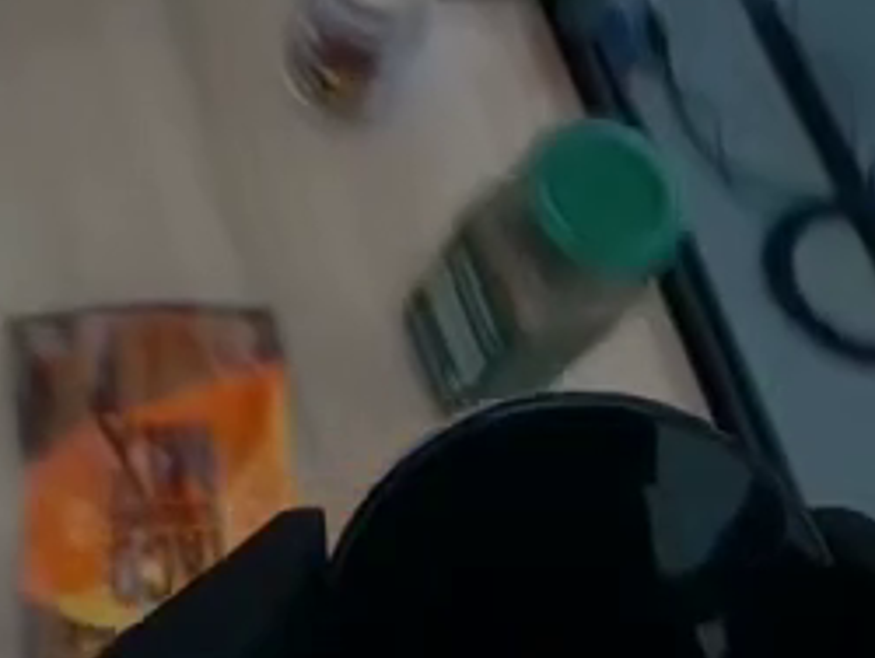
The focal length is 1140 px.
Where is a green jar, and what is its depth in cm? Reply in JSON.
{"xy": [565, 239], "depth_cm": 27.9}
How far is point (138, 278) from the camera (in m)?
0.350
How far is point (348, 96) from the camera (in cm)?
38.2
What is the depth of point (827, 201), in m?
1.737
